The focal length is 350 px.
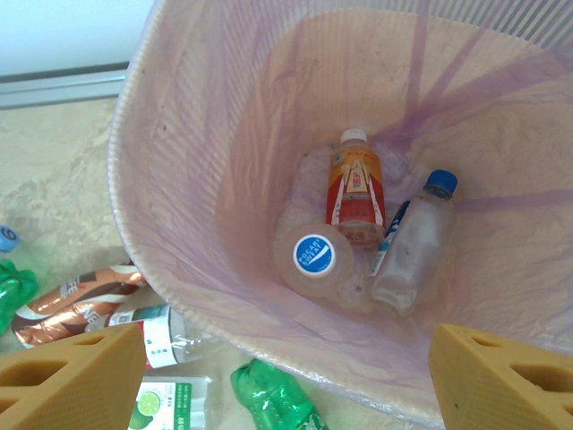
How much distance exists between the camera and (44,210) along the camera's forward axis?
0.457 m

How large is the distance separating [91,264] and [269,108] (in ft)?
1.009

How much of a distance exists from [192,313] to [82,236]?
0.394 meters

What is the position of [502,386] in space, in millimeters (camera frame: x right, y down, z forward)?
(40, 32, 64)

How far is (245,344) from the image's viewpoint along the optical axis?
12.1 centimetres

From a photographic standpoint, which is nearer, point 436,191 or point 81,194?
point 436,191

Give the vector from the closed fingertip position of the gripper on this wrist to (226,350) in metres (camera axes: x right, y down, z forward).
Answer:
(-0.066, 0.120, 0.299)

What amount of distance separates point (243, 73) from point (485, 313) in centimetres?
25.6

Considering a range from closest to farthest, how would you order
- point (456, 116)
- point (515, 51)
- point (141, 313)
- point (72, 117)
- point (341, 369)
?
point (341, 369)
point (515, 51)
point (456, 116)
point (141, 313)
point (72, 117)

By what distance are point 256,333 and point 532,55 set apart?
0.844 feet

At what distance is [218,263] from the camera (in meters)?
0.191

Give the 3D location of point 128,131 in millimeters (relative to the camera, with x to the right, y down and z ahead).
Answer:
(-61, -32, 137)

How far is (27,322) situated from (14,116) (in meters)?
0.312

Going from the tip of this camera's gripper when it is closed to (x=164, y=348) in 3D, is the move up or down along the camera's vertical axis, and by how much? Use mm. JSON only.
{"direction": "down", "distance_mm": 99}

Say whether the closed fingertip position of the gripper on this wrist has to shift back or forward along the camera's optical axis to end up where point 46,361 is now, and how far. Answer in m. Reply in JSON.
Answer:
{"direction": "back", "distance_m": 0.022}

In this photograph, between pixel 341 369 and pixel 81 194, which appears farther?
pixel 81 194

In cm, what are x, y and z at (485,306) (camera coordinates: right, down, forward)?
(16.1, 7.5, 28.1)

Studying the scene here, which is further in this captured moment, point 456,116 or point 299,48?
point 456,116

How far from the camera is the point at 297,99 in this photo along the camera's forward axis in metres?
0.327

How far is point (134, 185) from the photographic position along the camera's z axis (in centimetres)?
13.8

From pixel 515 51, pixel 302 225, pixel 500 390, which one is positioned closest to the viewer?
pixel 500 390

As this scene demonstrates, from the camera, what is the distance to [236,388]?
0.346 m

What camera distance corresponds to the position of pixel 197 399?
352 millimetres

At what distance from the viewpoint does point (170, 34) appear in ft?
0.497

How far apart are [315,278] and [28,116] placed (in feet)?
1.623

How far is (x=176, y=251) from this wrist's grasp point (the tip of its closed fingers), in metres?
0.077

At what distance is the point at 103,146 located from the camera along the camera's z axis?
1.556 feet
